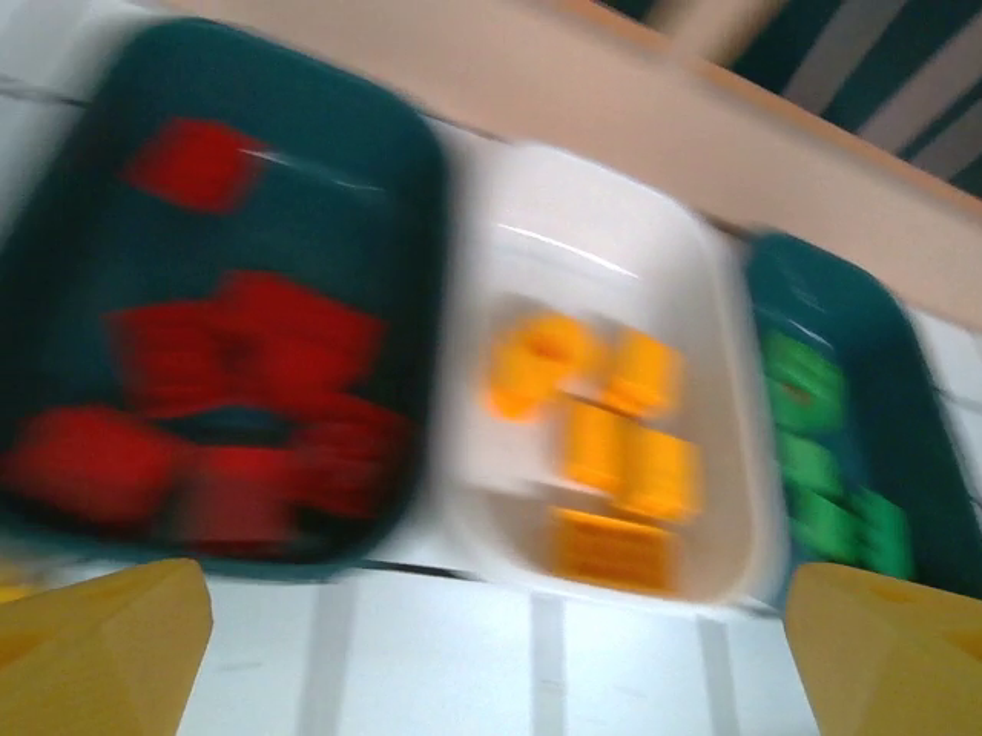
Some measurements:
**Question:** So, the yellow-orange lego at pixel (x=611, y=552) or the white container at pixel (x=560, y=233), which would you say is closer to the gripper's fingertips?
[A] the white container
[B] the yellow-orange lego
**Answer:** B

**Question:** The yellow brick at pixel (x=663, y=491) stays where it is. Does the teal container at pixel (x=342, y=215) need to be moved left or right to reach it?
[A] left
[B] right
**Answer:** B

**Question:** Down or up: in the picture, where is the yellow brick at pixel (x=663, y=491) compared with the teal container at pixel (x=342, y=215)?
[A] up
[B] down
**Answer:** B

